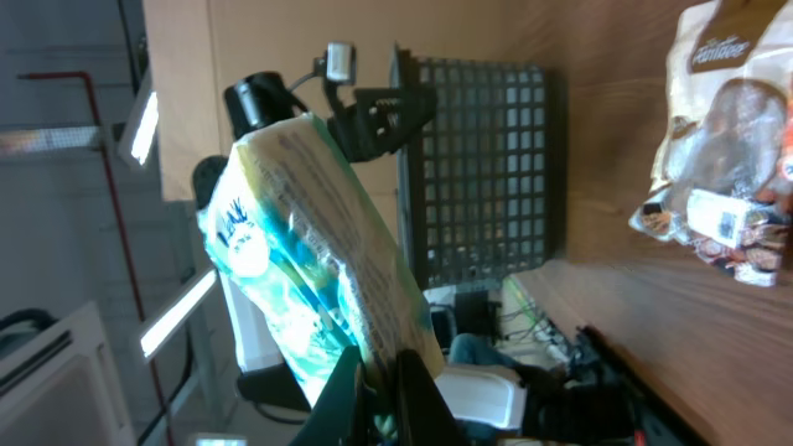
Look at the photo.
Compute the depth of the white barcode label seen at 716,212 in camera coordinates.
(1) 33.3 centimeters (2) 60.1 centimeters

1

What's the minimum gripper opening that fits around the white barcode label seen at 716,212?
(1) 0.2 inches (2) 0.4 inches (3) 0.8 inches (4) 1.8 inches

4

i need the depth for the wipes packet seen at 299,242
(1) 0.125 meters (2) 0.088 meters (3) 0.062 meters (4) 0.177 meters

2

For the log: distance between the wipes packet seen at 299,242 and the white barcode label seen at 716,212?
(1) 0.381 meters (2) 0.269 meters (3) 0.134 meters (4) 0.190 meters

1

